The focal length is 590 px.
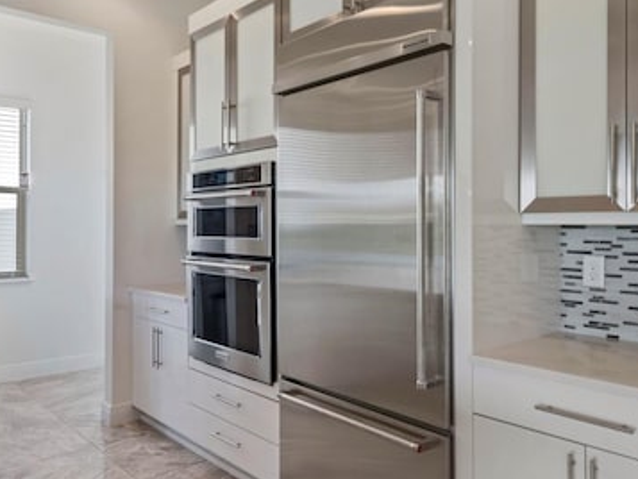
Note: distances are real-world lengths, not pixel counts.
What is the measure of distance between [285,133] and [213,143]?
0.69 meters

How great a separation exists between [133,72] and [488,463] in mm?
3087

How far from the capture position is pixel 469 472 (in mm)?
1941

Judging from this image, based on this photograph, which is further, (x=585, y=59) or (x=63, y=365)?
(x=63, y=365)

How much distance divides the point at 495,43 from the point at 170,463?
2537 millimetres

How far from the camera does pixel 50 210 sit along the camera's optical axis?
15.7ft

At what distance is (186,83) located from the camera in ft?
12.5

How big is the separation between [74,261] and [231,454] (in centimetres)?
280

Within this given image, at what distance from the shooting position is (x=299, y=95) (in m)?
2.44

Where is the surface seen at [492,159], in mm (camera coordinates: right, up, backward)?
(564, 266, -1986)

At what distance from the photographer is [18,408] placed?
12.8 ft

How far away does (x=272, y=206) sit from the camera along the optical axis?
2610mm

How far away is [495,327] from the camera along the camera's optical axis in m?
2.02

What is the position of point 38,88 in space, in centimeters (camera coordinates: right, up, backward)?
(-235, 126, -464)

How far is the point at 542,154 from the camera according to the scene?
80.8 inches

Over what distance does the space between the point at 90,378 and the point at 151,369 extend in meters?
1.58

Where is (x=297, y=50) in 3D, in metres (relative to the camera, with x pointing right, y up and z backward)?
(-0.10, 0.81, -2.46)

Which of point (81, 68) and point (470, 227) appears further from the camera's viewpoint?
point (81, 68)

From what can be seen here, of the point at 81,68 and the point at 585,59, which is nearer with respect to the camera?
the point at 585,59

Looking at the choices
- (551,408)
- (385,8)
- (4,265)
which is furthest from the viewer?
(4,265)

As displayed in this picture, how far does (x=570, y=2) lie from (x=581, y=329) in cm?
117

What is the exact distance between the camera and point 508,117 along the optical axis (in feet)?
6.74

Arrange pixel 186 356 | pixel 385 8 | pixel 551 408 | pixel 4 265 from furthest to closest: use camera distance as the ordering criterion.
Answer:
pixel 4 265 > pixel 186 356 > pixel 385 8 > pixel 551 408
